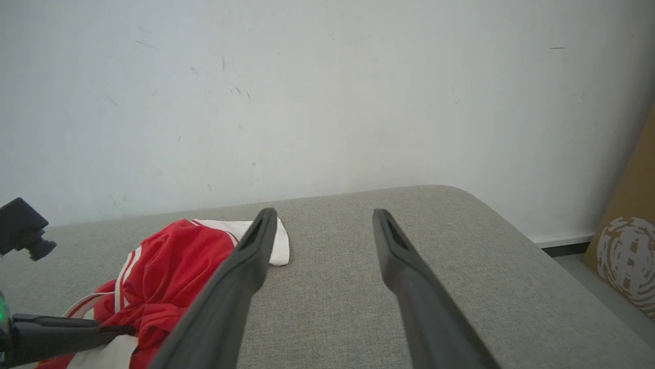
Give the depth of the spot at pixel (536, 272) relative to the camera.
Approx. 28.6cm
When you look at this picture and think about how far things are from the camera, which would you say is nearer, the spot at pixel (142, 19) or the spot at pixel (47, 264)?
The spot at pixel (47, 264)
What's the depth to the spot at pixel (233, 166)?
Approx. 60.4cm
Does the camera see the spot at pixel (215, 205) from a shorter distance than the spot at pixel (101, 233)? Reply YES or NO.
NO
distance from camera to the spot at pixel (85, 20)?
Approx. 45.9cm
How far would I have to move to get from the spot at pixel (536, 272) to the spot at pixel (101, 233) in a straight line?
Approx. 67.5cm
Report the point-to-point distance between the spot at pixel (142, 19) and the spot at pixel (85, 20).
Approx. 11.3cm
